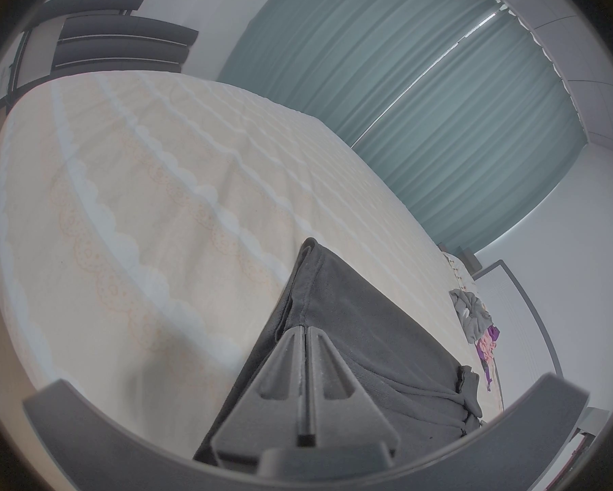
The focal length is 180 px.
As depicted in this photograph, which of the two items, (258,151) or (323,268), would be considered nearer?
(323,268)

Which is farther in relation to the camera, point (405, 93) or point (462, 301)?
point (405, 93)

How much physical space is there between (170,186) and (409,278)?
42.2 centimetres

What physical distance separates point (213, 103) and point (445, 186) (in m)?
1.774

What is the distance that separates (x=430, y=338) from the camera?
22.3 cm

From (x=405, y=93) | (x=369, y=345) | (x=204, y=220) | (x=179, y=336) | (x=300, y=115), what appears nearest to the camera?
(x=179, y=336)

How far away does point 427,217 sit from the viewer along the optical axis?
58.24 inches

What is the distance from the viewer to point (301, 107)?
129.6cm

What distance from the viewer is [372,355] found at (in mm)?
142

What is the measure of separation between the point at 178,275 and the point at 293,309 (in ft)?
0.257

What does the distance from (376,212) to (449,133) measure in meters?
1.411

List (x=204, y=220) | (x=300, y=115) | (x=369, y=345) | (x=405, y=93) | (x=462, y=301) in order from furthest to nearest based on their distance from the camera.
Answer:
(x=405, y=93)
(x=300, y=115)
(x=462, y=301)
(x=369, y=345)
(x=204, y=220)

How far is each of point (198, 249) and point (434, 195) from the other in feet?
5.955

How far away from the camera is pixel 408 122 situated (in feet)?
3.677

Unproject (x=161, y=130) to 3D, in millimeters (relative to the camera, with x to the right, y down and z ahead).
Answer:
(-158, -123, 135)

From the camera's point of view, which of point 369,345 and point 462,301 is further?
point 462,301

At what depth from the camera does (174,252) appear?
0.096m

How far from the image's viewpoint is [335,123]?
129.6 cm

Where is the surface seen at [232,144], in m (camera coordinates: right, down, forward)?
(-0.098, -0.133, 0.204)

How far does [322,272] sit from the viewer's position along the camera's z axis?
15.5 cm

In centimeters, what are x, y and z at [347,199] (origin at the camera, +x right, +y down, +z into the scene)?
(8.6, -9.6, 35.8)

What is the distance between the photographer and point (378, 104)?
1.118 m

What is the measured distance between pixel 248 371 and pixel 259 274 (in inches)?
2.67
